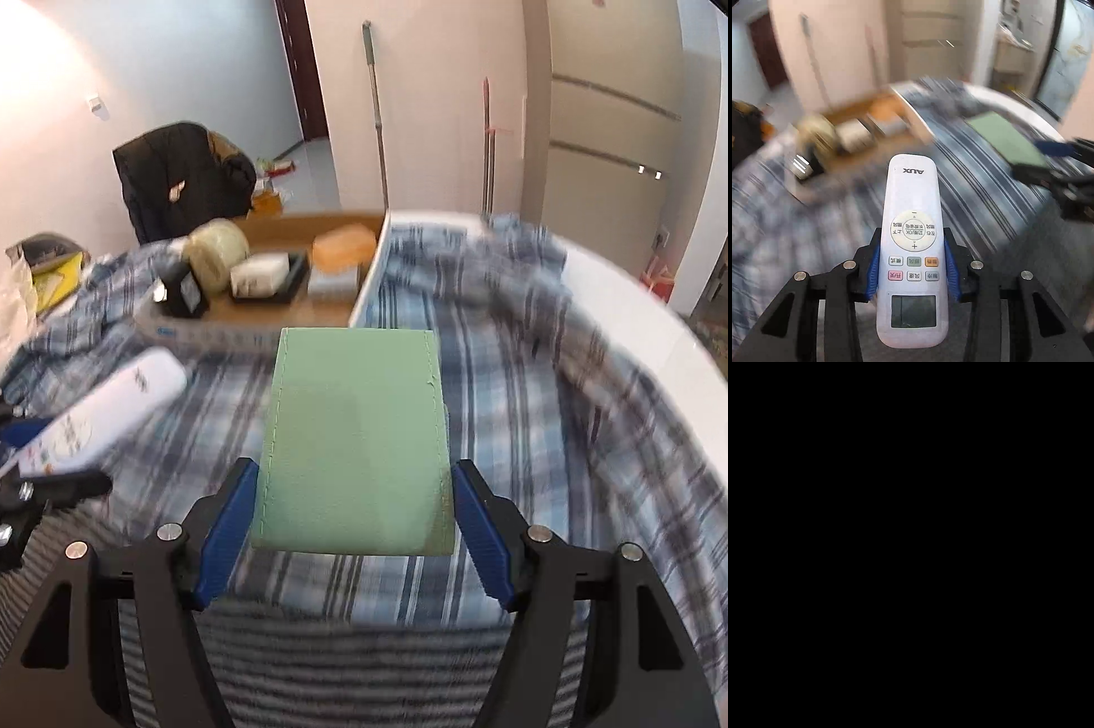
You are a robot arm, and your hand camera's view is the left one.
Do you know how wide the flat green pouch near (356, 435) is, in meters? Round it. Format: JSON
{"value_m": 0.07}
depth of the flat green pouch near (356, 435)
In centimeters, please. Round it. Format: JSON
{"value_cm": 12}
